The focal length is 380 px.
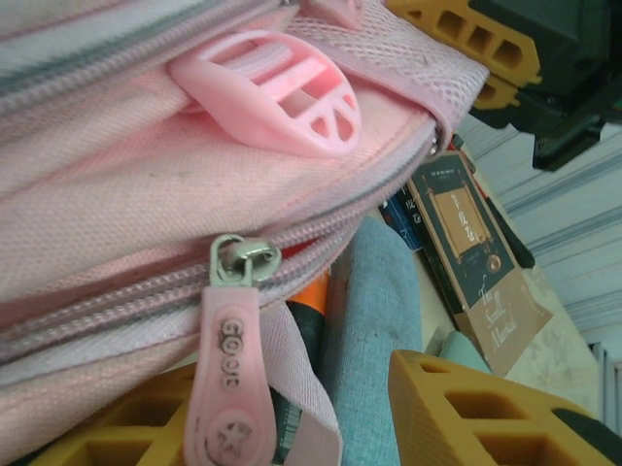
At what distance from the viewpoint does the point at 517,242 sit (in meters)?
0.500

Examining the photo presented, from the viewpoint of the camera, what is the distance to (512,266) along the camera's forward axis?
1.353 ft

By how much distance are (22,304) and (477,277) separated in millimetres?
358

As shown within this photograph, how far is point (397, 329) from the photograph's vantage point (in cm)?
21.0

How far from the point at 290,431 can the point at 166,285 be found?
0.128m

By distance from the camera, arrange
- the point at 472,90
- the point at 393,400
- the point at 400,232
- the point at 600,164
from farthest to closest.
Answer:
the point at 600,164 > the point at 400,232 > the point at 472,90 > the point at 393,400

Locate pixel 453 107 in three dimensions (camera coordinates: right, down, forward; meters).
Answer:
(0.044, -0.037, 0.114)

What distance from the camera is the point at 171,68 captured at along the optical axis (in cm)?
7.3

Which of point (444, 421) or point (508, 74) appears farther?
point (508, 74)

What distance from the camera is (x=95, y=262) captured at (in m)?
0.061

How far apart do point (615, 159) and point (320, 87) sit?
632 mm

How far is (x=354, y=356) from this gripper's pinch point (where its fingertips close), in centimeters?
10.1

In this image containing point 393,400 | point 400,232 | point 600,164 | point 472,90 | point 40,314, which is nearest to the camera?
point 40,314

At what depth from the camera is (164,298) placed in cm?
6.4

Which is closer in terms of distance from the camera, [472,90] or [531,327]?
[472,90]

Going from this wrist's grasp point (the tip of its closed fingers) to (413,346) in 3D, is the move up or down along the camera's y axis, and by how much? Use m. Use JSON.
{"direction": "down", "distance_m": 0.031}

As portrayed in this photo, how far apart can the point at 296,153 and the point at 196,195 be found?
0.023 m

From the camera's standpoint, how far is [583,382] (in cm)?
47.6

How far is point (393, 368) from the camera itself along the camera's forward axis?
0.088 m

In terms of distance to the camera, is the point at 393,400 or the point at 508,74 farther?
the point at 508,74

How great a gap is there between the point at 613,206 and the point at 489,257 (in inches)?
12.52

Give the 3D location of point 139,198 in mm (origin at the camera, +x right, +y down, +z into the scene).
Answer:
(-28, -5, 62)

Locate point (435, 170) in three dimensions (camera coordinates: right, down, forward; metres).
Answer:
(0.126, -0.059, 0.371)

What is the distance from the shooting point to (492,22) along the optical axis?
0.127 metres

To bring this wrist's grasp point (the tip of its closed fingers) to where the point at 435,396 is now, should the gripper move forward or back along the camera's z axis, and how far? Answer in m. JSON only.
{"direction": "back", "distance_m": 0.025}

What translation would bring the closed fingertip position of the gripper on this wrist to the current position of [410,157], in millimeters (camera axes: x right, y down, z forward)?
(26, -53, 6)

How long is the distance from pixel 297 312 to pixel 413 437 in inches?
5.03
